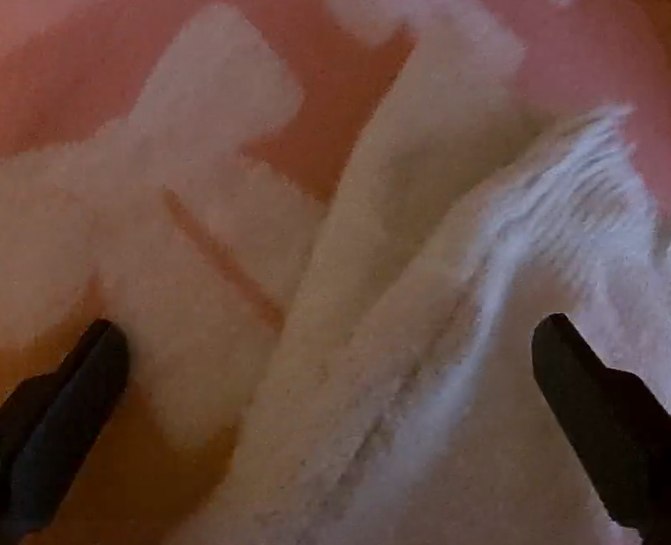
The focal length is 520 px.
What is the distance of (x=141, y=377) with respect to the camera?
4.33 inches

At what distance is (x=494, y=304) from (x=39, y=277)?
0.118 meters

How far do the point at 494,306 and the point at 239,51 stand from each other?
0.347 ft

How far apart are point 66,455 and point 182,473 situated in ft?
0.110

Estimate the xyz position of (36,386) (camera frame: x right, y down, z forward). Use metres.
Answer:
(-0.054, 0.023, 0.083)

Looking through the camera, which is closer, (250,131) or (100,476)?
(100,476)

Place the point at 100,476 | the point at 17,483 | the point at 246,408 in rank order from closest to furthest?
the point at 17,483 < the point at 100,476 < the point at 246,408

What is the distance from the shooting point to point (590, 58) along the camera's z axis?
0.836ft

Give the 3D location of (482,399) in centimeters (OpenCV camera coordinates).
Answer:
(4.1, 3.7, 14.0)

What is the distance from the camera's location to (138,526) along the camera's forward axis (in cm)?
10.2

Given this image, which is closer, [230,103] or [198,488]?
[198,488]

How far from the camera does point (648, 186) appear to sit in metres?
0.253

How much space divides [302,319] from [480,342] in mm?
49

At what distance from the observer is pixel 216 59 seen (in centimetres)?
13.5

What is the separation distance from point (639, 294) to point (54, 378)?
0.740ft

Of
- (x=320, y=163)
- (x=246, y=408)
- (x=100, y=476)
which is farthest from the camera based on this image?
(x=320, y=163)

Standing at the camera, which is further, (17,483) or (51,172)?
(51,172)

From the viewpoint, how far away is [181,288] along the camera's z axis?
0.119 metres

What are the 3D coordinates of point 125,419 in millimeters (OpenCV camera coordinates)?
(-46, 35, 106)

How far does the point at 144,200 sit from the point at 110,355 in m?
0.039

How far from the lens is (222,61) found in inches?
5.35

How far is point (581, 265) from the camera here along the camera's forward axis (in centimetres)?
17.6

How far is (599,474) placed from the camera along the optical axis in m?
0.081
